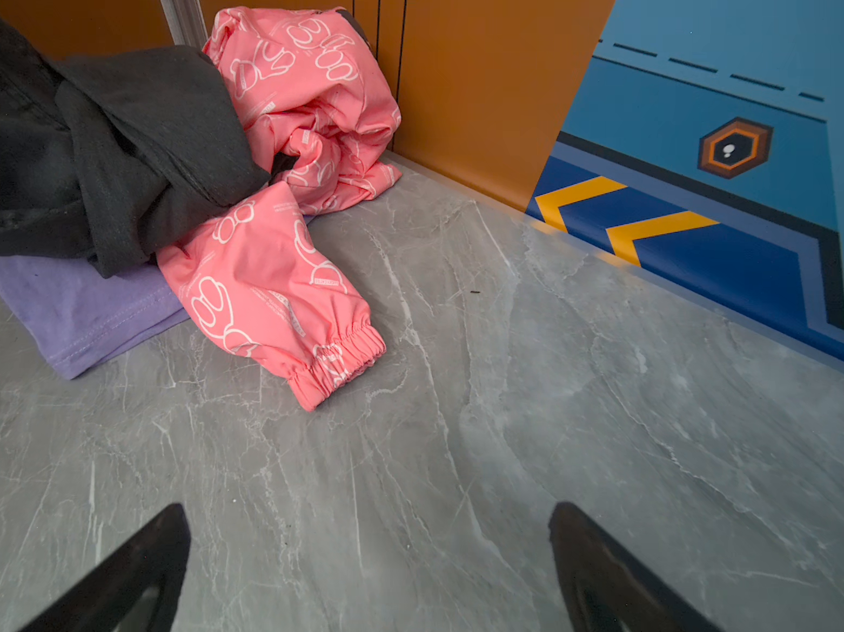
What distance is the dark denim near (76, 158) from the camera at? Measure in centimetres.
Approx. 25.8cm
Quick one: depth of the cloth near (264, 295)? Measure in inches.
Approx. 10.5in
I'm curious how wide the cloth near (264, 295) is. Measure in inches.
Approx. 4.2in
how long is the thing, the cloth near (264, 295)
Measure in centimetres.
Approx. 15.8cm
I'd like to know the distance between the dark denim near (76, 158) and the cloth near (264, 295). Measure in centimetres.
Approx. 15.9cm
